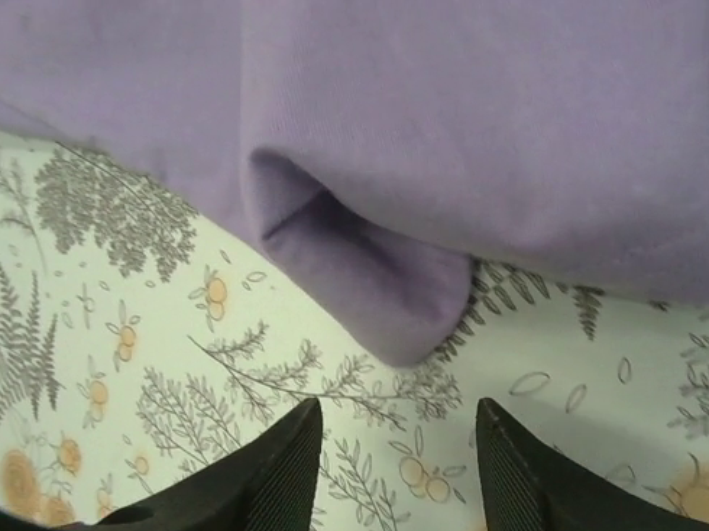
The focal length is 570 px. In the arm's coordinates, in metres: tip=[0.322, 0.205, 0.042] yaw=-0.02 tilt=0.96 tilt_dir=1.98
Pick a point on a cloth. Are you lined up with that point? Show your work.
Cloth: at (644, 141)
Where the gripper would land if it went straight down: (449, 399)
Error right in the picture: about 0.062 m
Error up in the picture: about 0.058 m
Picture right, in the arm's axes = (cos(yaw), sin(yaw)) = (cos(-0.02), sin(-0.02)) = (1.000, -0.020)
Picture up, in the arm's axes = (-sin(yaw), cos(yaw)) = (0.020, 1.000)
Move = error right * picture right + error up * picture up = 0.062 * (1.000, -0.020) + 0.058 * (0.020, 1.000) = (0.063, 0.057) m
Target = tip + move = (0.322, 0.205) + (0.063, 0.057) = (0.385, 0.262) m
Length of the move = sqrt(0.063^2 + 0.057^2) = 0.085 m
Lined up (within 0.02 m)? 0.085 >= 0.02, so no
